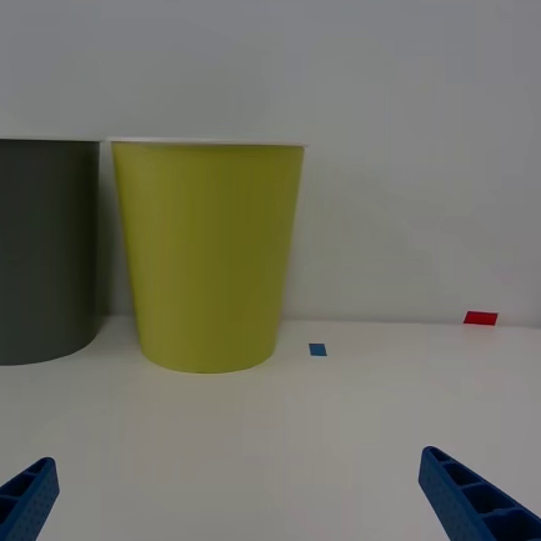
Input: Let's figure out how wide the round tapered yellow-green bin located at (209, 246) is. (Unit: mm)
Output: About 163 millimetres, judging by the image.
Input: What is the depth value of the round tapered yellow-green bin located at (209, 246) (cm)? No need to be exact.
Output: Estimated at 45 centimetres.
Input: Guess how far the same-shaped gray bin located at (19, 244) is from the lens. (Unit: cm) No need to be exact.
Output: 47 centimetres.
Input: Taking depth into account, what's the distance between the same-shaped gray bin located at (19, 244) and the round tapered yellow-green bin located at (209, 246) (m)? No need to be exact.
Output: About 0.19 metres.
